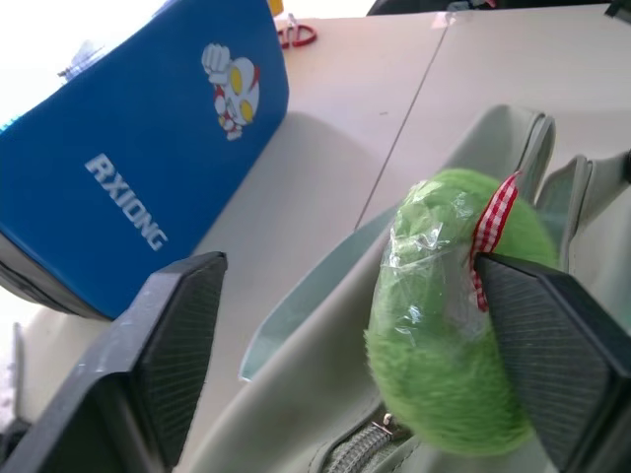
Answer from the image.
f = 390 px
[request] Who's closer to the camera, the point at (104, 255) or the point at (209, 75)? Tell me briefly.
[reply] Closer: the point at (104, 255)
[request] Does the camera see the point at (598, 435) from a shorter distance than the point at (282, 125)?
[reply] yep
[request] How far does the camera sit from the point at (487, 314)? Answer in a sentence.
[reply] It's 9.7 centimetres away.
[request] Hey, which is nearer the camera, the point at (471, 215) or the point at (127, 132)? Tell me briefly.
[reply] The point at (471, 215), I think.
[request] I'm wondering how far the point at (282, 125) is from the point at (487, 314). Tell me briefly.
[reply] approx 43.7 centimetres
